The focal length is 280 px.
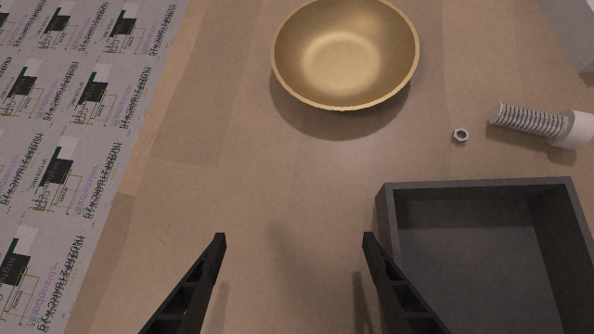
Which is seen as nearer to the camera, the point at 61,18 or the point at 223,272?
the point at 223,272

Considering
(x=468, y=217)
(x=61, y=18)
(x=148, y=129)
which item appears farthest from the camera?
(x=61, y=18)

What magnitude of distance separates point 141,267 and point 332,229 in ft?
0.45

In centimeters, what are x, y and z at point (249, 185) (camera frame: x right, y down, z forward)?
(-3.6, 1.3, 21.0)

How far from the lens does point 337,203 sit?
19.8 cm

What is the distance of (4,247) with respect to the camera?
1.01m

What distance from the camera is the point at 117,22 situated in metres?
1.34

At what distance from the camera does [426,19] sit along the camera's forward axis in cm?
24.5

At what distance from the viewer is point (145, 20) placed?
52.09 inches

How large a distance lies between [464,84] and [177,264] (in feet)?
0.83

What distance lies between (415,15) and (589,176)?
177 millimetres

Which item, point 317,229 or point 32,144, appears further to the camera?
point 32,144

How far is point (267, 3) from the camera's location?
27.1 cm

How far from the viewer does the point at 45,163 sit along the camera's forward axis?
43.72 inches

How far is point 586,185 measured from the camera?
18.6cm

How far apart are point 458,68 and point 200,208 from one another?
228mm

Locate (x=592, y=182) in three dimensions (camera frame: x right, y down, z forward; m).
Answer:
(0.195, 0.010, 0.186)
